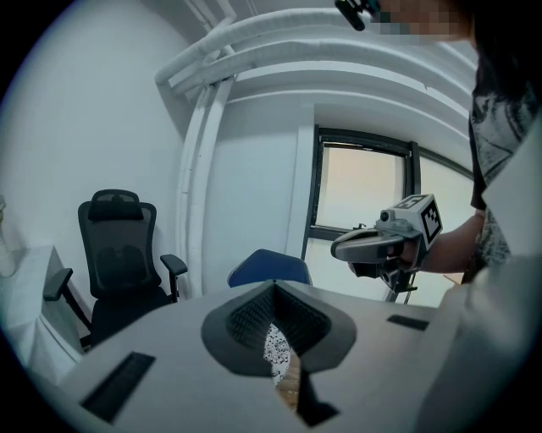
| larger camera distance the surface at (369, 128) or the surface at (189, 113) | the surface at (189, 113) |
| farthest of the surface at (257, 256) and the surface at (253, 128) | the surface at (253, 128) |
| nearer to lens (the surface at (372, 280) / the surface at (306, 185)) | the surface at (306, 185) |
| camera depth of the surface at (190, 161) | 731mm |
